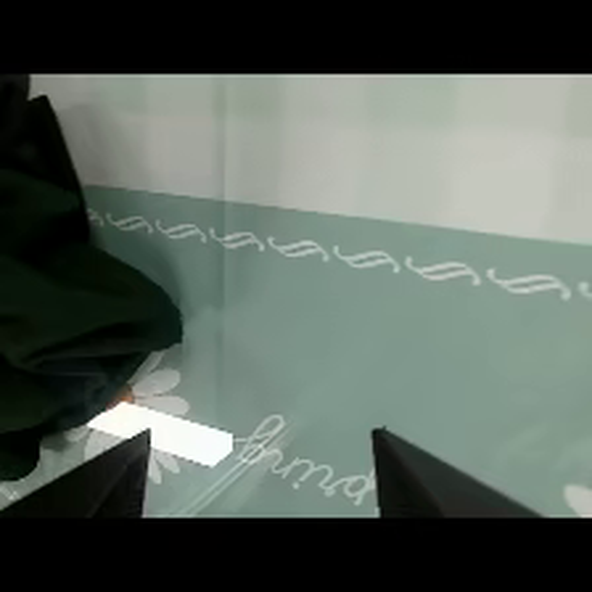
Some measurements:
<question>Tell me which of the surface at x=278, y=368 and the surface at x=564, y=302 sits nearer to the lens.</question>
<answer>the surface at x=564, y=302</answer>
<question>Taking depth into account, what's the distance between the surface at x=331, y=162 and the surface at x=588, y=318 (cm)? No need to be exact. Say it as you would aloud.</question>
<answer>thirteen centimetres</answer>
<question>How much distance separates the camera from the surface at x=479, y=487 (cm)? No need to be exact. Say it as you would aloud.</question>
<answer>fifteen centimetres</answer>
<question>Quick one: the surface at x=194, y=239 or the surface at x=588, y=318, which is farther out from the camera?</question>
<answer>the surface at x=194, y=239</answer>
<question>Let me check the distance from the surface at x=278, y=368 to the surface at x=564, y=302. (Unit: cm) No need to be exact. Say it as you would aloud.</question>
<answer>fourteen centimetres</answer>
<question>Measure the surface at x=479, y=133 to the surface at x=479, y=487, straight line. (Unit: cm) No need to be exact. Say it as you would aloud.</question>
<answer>sixteen centimetres</answer>
